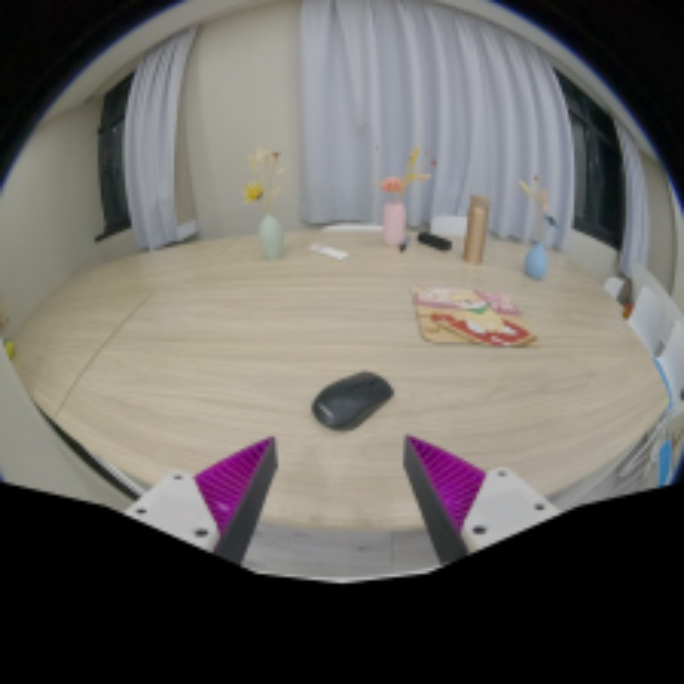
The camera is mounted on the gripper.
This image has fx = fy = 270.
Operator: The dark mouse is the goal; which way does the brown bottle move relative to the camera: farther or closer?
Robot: closer
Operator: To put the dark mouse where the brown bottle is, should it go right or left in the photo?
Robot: right
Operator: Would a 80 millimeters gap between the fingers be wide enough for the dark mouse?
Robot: yes
